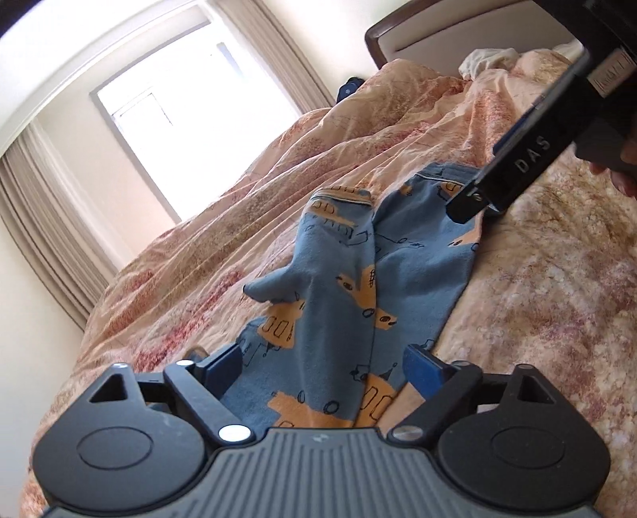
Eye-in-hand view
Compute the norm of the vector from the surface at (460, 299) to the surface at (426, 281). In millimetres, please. 32 millimetres
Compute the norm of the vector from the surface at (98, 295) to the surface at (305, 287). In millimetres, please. 2512 millimetres
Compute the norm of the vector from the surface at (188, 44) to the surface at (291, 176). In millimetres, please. 2910 millimetres
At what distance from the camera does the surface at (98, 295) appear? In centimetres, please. 192.7 centimetres
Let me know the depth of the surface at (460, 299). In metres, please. 0.175 metres
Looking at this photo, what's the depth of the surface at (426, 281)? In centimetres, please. 20.2 centimetres
